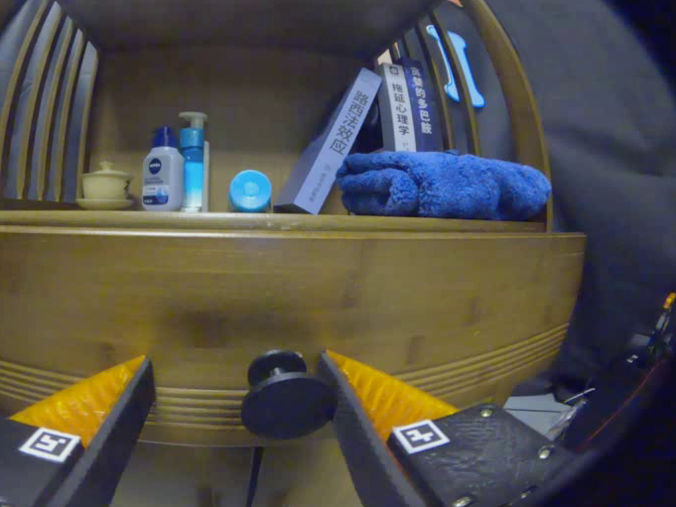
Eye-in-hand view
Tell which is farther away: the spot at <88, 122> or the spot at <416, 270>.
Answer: spot at <88, 122>
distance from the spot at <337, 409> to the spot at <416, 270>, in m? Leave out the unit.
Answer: 0.088
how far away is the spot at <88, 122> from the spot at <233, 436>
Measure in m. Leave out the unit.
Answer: 0.561
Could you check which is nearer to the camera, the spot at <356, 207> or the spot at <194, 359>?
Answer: spot at <194, 359>
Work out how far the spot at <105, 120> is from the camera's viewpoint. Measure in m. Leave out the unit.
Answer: 0.404
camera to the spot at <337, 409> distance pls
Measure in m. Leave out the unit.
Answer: 0.123
